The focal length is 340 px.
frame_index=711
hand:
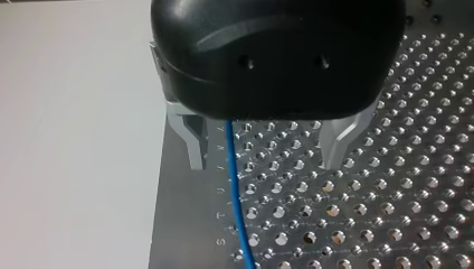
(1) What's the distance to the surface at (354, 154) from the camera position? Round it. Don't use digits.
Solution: Twenty-eight centimetres.
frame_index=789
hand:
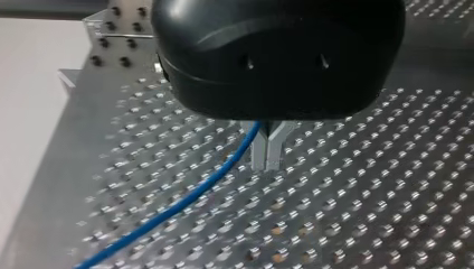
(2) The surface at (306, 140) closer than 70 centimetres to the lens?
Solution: Yes.
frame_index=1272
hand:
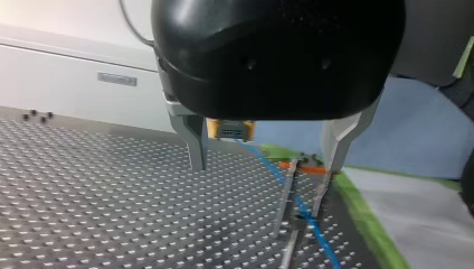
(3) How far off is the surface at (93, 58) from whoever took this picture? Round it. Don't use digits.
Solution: One hundred four centimetres.
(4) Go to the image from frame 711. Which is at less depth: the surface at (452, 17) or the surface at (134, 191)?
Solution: The surface at (134, 191).
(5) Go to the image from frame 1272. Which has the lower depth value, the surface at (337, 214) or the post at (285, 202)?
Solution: The post at (285, 202).
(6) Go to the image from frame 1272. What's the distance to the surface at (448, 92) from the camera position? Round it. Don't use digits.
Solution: One hundred nine centimetres.
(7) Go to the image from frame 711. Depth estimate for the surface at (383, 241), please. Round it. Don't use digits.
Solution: Twenty-four centimetres.
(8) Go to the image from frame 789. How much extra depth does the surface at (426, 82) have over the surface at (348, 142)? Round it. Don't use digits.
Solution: Five centimetres.
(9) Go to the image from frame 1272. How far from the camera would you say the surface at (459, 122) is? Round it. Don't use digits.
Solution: Ninety-five centimetres.
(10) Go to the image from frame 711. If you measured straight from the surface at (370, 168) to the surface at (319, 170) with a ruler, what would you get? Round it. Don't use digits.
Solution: Four centimetres.
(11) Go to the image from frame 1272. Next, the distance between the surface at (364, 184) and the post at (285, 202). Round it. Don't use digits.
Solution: Forty-six centimetres.
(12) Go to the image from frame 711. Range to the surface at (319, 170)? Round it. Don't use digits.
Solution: Twenty-seven centimetres.
